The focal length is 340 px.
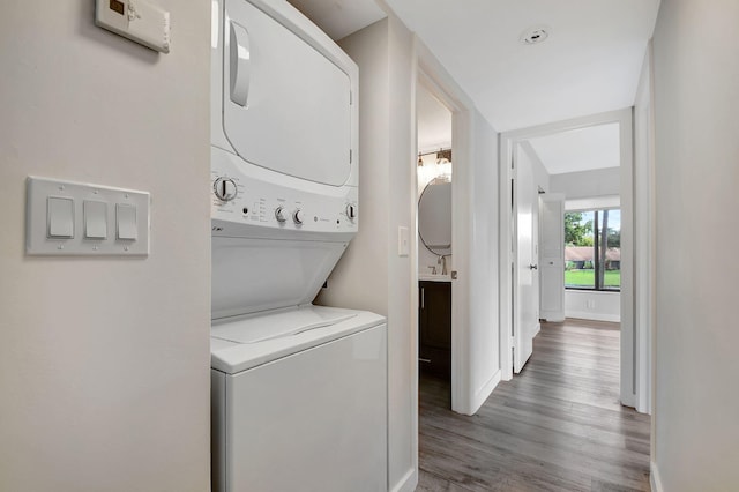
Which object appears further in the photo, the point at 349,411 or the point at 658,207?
the point at 658,207

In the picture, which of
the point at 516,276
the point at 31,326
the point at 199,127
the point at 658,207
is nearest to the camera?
the point at 31,326

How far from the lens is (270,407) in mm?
884

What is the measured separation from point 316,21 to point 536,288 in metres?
4.08

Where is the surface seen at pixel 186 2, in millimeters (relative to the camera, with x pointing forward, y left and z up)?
(748, 404, 536)

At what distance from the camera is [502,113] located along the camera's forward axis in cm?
267

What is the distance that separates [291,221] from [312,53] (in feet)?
2.09

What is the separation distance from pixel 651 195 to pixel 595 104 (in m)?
1.15

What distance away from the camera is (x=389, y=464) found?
1.43 m

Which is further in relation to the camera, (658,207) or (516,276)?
(516,276)

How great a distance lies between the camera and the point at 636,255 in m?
2.46

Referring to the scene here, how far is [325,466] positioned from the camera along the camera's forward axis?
1056mm

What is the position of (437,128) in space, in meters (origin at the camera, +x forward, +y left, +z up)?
(3.20, -0.64, 1.11)

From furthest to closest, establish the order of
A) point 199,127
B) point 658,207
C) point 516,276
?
1. point 516,276
2. point 658,207
3. point 199,127

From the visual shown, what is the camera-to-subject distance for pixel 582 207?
5.65m

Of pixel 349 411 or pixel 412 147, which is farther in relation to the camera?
pixel 412 147

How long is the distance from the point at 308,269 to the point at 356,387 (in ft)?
1.63

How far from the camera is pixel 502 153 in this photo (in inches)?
120

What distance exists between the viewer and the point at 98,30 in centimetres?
63

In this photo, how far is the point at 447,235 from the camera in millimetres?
3211

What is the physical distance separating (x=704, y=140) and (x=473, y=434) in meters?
1.90

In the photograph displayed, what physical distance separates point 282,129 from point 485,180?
6.68 feet

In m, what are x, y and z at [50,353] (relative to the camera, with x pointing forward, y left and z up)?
(0.57, 0.53, -0.18)
